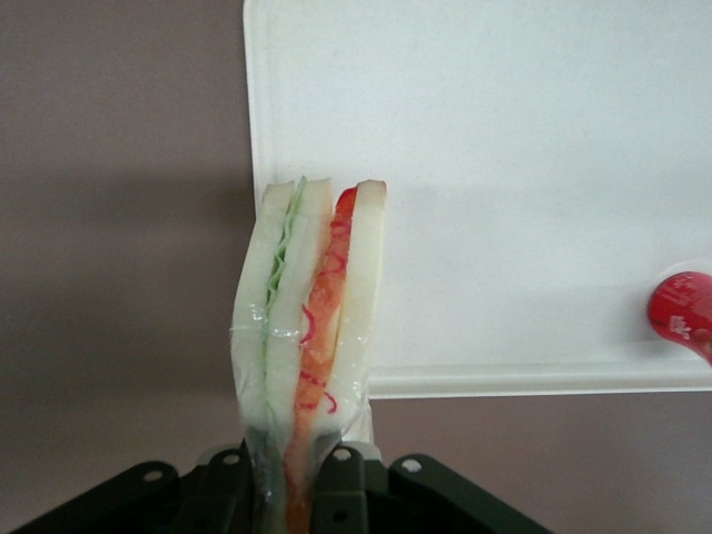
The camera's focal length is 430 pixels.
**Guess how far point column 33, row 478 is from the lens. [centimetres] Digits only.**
33.0

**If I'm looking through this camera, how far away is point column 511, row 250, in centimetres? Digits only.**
28.3

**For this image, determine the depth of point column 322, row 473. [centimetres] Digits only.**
10.8

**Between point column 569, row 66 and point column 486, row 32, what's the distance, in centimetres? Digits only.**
5.3

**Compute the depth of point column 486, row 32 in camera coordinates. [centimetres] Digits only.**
24.3

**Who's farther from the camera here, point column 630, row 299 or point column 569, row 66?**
point column 630, row 299

